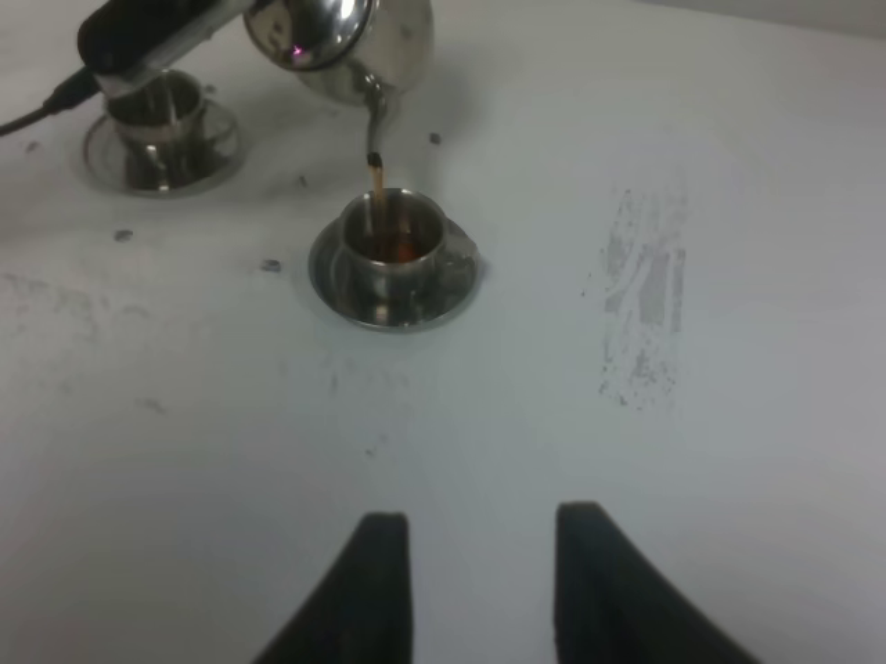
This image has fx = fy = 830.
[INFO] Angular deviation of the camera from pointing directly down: 39 deg
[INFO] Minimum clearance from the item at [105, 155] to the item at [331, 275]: 0.08 meters
